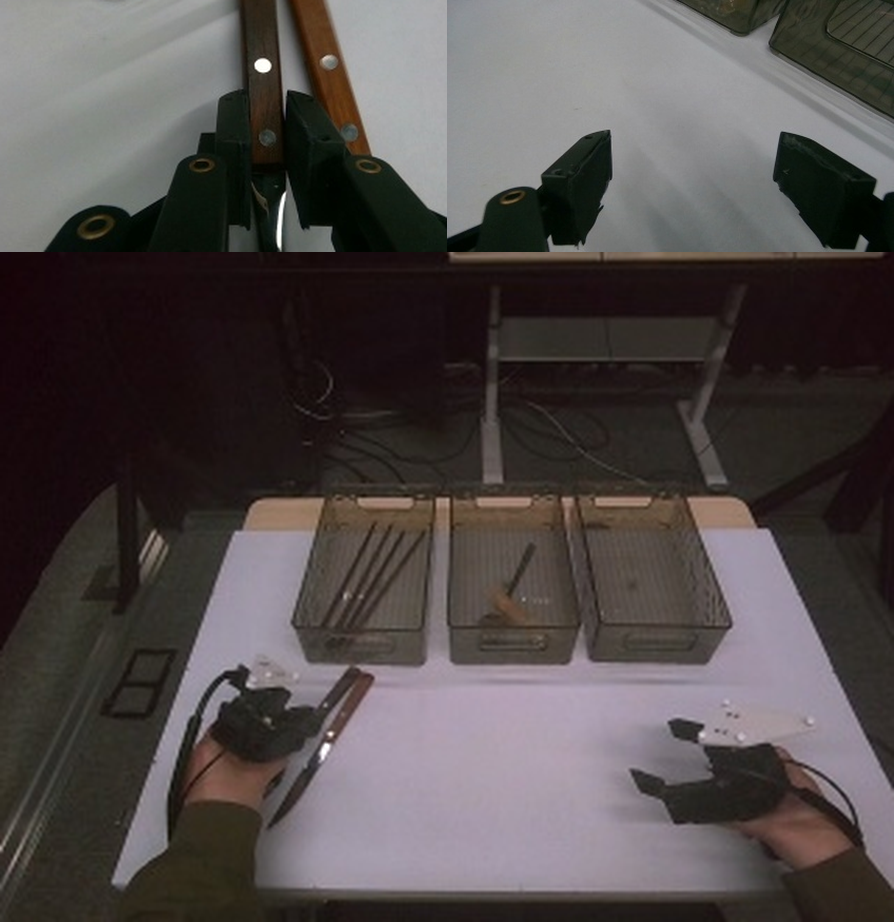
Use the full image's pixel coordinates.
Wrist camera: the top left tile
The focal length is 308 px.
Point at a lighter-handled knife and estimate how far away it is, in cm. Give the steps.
Location: (317, 47)
Opposite edges: (304, 54), (337, 44)
Size in pixels = sqrt((337 - 304)**2 + (54 - 44)**2) = 34 px
Real size ~ 1.3 cm
Depth = focal length * real size / size in pixels = 308 * 1.3 / 34 = 11.8 cm
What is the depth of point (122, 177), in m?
0.107
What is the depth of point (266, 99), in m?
0.094
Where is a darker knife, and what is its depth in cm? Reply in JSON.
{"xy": [260, 55], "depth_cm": 9.9}
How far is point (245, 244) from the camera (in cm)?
8.5
